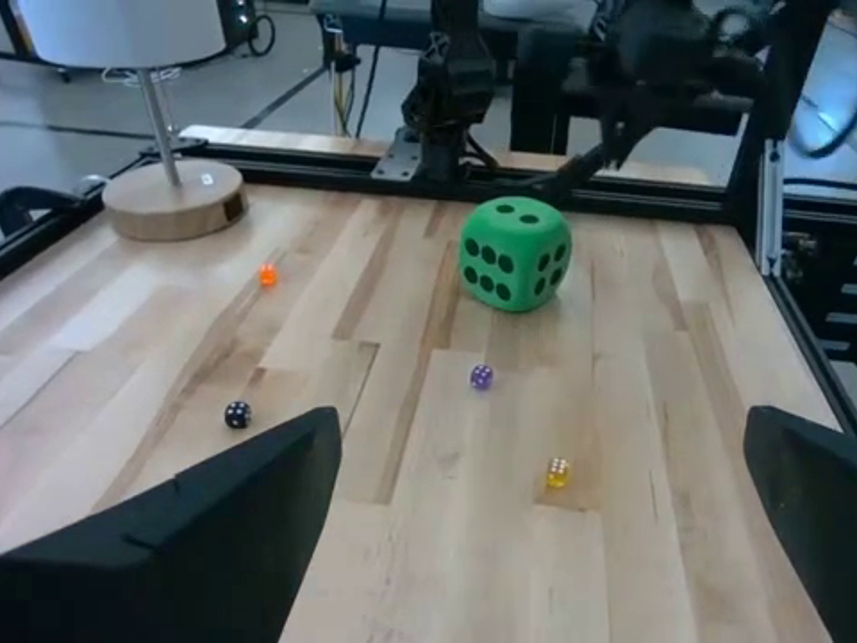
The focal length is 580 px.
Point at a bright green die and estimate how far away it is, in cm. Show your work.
Location: (515, 252)
Edges: (515, 197), (515, 311)
Apparent size = 311 − 197 = 114 px
True size ≈ 10.2 cm
Distance from the camera = focal length × true size / apparent size = 580 × 10.2 / 114 = 51.9 cm
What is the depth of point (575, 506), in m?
0.364
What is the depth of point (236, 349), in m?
0.466
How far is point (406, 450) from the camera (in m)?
0.392
